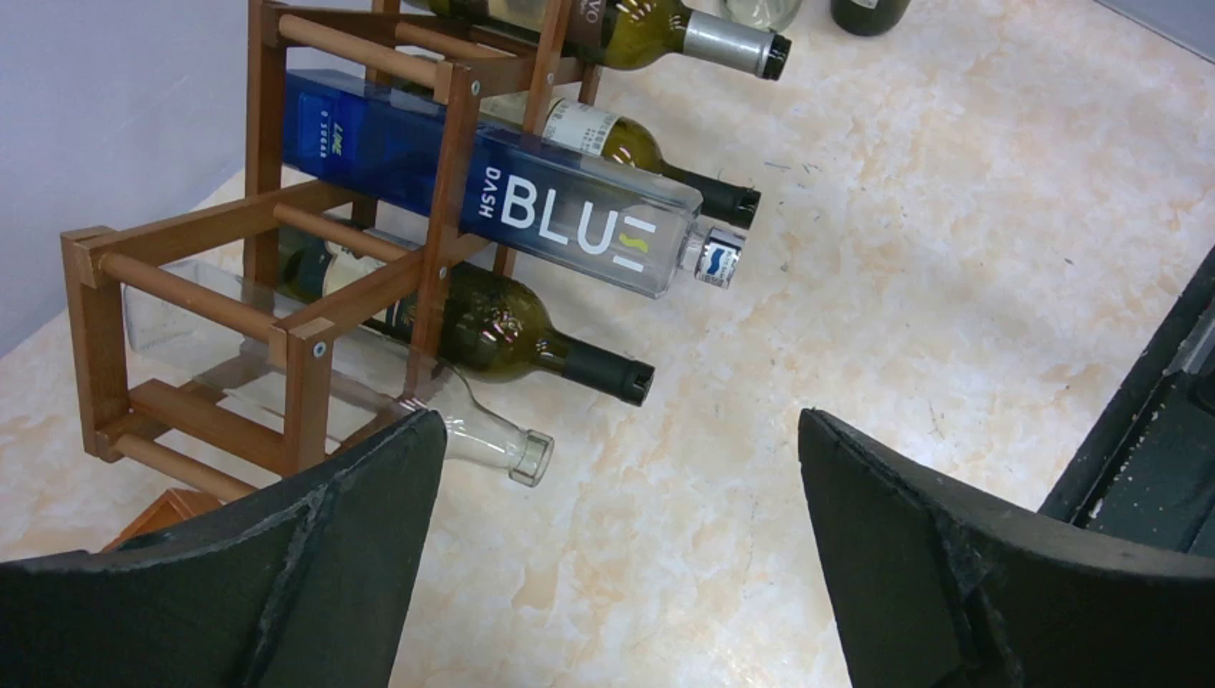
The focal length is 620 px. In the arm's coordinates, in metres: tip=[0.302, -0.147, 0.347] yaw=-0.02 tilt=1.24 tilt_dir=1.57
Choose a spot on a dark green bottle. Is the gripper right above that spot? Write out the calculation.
Dark green bottle: at (503, 343)
Where the gripper would land: (645, 533)
Offset right in the image: about -0.090 m
Offset up in the image: about 0.112 m
Image right, in the arm's axes = (cos(yaw), sin(yaw)) = (cos(-0.02), sin(-0.02)) = (1.000, -0.020)
Image up, in the arm's axes = (-sin(yaw), cos(yaw)) = (0.020, 1.000)
Move = offset right * image right + offset up * image up = -0.090 * (1.000, -0.020) + 0.112 * (0.020, 1.000) = (-0.088, 0.114) m
New position = tip + move = (0.302, -0.147) + (-0.088, 0.114) = (0.214, -0.033) m
Length of the move = sqrt((-0.088)^2 + 0.114^2) = 0.144 m
Lined up (within 0.02 m)? 0.144 >= 0.02, so no
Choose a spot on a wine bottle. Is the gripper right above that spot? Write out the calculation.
Wine bottle: at (626, 32)
Where the gripper would land: (645, 533)
Offset right in the image: about -0.005 m
Offset up in the image: about 0.309 m
Image right, in the arm's axes = (cos(yaw), sin(yaw)) = (cos(-0.02), sin(-0.02)) = (1.000, -0.020)
Image up, in the arm's axes = (-sin(yaw), cos(yaw)) = (0.020, 1.000)
Move = offset right * image right + offset up * image up = -0.005 * (1.000, -0.020) + 0.309 * (0.020, 1.000) = (0.001, 0.309) m
New position = tip + move = (0.302, -0.147) + (0.001, 0.309) = (0.303, 0.162) m
Length of the move = sqrt(0.001^2 + 0.309^2) = 0.309 m
Lined up (within 0.02 m)? 0.309 >= 0.02, so no
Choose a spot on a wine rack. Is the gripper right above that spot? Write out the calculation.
Wine rack: at (492, 65)
Where the gripper would land: (645, 533)
Offset right in the image: about -0.078 m
Offset up in the image: about 0.231 m
Image right, in the arm's axes = (cos(yaw), sin(yaw)) = (cos(-0.02), sin(-0.02)) = (1.000, -0.020)
Image up, in the arm's axes = (-sin(yaw), cos(yaw)) = (0.020, 1.000)
Move = offset right * image right + offset up * image up = -0.078 * (1.000, -0.020) + 0.231 * (0.020, 1.000) = (-0.073, 0.233) m
New position = tip + move = (0.302, -0.147) + (-0.073, 0.233) = (0.229, 0.086) m
Length of the move = sqrt((-0.073)^2 + 0.233^2) = 0.244 m
Lined up (within 0.02 m)? 0.244 >= 0.02, so no
